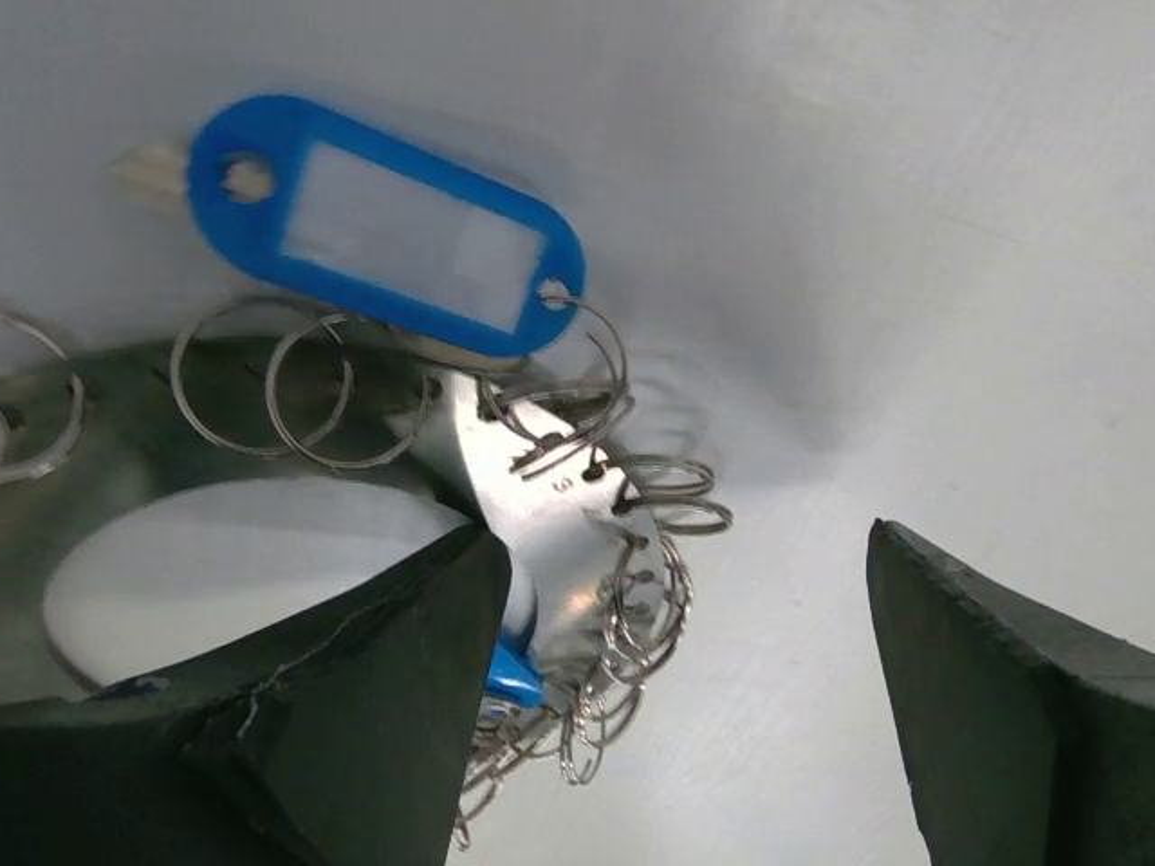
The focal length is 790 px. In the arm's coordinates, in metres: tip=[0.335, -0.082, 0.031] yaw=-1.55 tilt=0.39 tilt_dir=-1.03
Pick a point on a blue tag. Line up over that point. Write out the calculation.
Blue tag: pixel (383, 230)
Where the gripper would land: (664, 502)
Gap right in the picture ≈ -0.039 m
Gap up in the picture ≈ 0.064 m
Picture right, in the arm's axes = (cos(yaw), sin(yaw)) = (cos(-1.55), sin(-1.55)) = (0.021, -1.000)
Picture up, in the arm's axes = (-sin(yaw), cos(yaw)) = (1.000, 0.021)
Move = gap right × picture right + gap up × picture up = -0.039 × (0.021, -1.000) + 0.064 × (1.000, 0.021) = (0.063, 0.040) m
Goal = tip + move = (0.335, -0.082) + (0.063, 0.040) = (0.398, -0.042) m
Length of the move = √(0.063² + 0.040²) = 0.075 m
Lined up before moving (within 0.02 m)? 0.075 ≥ 0.02, so no
